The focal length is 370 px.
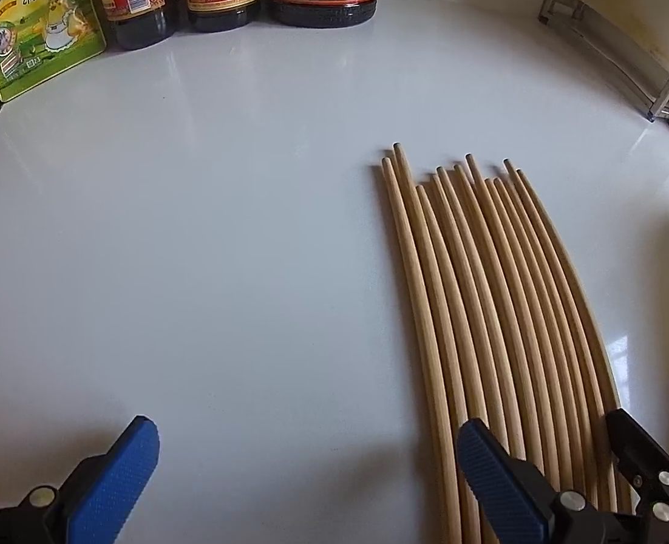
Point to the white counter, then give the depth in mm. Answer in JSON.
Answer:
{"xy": [187, 249], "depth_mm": 154}

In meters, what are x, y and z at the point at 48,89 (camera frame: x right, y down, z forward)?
(-0.250, -0.177, 0.234)

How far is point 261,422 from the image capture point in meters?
0.121

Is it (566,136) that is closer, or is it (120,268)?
(120,268)

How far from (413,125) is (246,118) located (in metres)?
0.096

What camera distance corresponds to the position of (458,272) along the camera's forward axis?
0.154m

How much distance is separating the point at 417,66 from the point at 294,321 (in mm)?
218

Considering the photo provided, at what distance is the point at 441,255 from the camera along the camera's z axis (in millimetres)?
157

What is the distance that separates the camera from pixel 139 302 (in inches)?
5.52

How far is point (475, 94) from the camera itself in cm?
23.3

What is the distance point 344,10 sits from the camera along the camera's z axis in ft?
0.846

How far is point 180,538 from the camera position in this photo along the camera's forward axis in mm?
97

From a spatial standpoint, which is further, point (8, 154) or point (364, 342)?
point (8, 154)

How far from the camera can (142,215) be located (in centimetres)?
16.2

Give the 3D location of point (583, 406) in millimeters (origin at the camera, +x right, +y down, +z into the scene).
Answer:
(108, 53, 126)

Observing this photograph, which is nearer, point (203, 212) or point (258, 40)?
point (203, 212)

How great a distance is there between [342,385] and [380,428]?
0.068 feet

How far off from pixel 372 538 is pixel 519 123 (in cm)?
25.5
